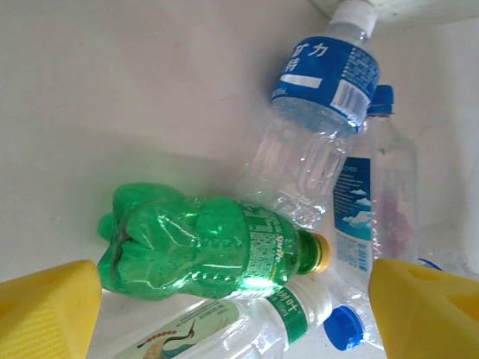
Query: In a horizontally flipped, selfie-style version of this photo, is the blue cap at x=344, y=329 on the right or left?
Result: left
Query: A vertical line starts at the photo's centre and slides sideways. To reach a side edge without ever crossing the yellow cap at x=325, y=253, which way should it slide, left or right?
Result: left
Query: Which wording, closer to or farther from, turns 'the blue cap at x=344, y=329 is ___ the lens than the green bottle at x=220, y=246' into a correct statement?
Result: farther from
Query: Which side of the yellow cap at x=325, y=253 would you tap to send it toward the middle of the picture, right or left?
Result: right
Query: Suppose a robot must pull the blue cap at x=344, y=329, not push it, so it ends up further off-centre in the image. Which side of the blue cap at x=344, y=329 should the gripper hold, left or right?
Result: right
